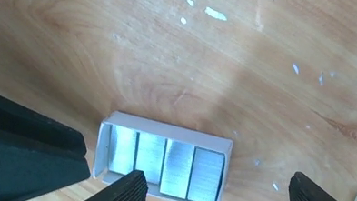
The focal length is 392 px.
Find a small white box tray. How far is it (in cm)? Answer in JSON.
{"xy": [224, 149], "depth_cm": 16.6}
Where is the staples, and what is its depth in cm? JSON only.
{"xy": [164, 159], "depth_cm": 17.0}
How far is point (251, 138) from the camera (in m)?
0.17
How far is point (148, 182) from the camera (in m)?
0.18
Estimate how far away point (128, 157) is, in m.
0.17
